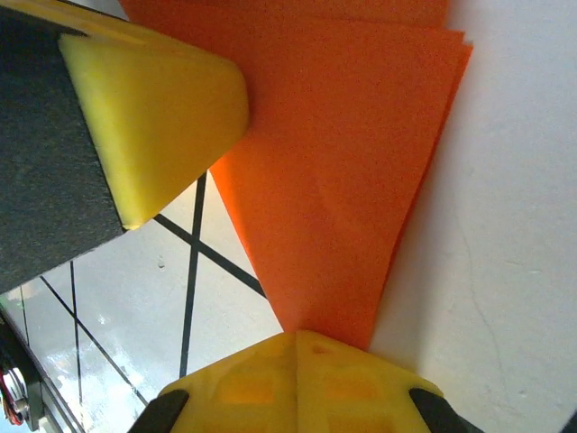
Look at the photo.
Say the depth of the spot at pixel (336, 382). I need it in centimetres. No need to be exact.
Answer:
7
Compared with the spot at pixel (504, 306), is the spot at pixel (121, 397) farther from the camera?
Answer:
Yes.
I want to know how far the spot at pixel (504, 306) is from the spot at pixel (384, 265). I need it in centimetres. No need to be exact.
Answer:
2
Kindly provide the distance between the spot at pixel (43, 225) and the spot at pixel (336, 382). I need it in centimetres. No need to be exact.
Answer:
6
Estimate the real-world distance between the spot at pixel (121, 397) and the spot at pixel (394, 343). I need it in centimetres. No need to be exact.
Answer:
17
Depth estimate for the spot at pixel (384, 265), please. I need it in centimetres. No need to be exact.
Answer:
7
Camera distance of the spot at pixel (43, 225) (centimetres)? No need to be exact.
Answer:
6
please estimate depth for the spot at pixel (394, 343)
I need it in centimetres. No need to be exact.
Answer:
8
